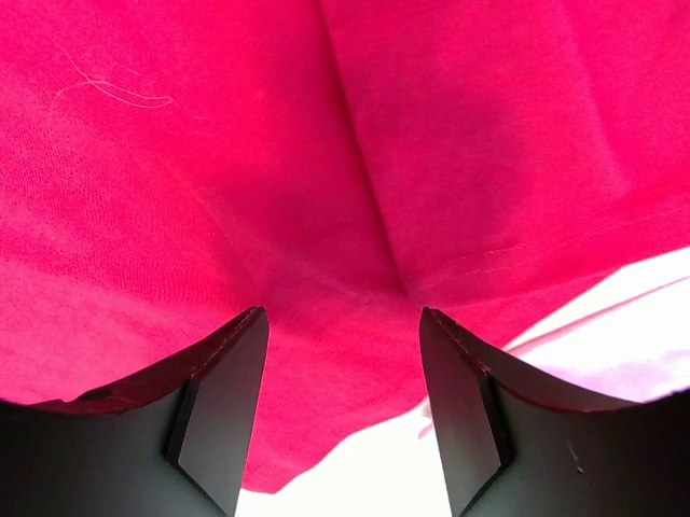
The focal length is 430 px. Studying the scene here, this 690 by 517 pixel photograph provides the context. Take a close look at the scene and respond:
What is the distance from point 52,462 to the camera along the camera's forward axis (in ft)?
0.155

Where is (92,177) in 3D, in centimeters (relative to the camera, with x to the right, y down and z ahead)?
(-6.9, -2.2, 11.7)

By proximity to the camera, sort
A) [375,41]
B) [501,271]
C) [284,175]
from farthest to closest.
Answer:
[501,271]
[284,175]
[375,41]

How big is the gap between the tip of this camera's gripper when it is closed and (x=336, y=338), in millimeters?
31

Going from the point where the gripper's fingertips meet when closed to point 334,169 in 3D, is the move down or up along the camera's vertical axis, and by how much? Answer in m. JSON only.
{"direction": "up", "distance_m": 0.047}

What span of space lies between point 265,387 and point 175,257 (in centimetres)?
8.2

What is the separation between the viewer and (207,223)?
0.134 m

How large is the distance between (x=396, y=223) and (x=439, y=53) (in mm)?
54

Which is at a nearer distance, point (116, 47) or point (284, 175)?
point (116, 47)

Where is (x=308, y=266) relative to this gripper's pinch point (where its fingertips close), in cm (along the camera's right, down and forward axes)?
(-1.1, -1.7, 0.1)

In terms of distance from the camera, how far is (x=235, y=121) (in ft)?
0.374

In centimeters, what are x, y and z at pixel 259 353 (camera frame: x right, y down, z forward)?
(-2.6, 3.1, 13.7)

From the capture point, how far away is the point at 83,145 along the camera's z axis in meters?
0.112

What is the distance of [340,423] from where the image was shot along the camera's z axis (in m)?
0.219

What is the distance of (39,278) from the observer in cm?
13.4

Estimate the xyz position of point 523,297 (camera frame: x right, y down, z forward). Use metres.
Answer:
(0.075, 0.017, 0.174)

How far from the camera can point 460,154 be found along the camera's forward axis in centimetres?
13.0

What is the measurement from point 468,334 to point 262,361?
0.069 m

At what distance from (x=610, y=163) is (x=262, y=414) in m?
0.178

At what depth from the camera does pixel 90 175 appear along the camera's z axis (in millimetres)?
116

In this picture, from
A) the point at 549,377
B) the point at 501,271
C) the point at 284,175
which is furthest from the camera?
the point at 501,271

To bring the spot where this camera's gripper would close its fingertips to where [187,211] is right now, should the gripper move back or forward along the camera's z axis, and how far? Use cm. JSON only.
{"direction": "back", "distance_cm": 1.9}

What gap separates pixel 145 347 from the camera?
0.164 m

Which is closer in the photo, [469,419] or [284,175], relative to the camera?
[469,419]

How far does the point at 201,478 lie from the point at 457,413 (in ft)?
0.188

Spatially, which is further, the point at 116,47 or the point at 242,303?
the point at 242,303

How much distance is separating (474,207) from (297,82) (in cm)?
7.1
